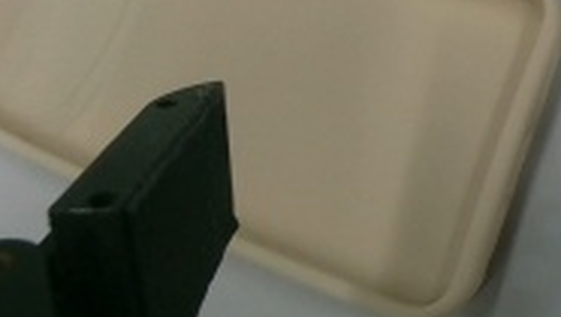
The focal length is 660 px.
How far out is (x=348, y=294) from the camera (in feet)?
0.50

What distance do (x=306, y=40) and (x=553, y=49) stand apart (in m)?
0.06

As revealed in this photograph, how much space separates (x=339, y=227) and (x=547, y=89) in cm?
5.9

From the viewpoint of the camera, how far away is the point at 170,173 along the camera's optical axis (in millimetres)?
80

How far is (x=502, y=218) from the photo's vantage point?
5.62 inches

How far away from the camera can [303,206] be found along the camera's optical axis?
0.16 meters

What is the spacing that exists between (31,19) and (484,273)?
152 millimetres

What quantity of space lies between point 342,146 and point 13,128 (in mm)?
101

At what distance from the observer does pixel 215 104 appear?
93 millimetres

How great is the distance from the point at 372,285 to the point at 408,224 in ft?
0.05

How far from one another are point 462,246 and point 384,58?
0.05m

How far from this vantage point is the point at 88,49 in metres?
0.20

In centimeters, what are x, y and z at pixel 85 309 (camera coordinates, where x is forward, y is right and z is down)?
(7.6, -2.0, 1.6)

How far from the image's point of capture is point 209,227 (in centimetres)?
9.3

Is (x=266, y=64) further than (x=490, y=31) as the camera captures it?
Yes

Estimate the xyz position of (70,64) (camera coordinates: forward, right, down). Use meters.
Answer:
(0.199, -0.060, -0.028)

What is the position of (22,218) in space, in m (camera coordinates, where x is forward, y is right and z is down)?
(0.196, -0.069, 0.016)

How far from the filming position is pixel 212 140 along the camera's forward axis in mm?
93

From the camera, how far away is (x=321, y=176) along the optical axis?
0.533ft
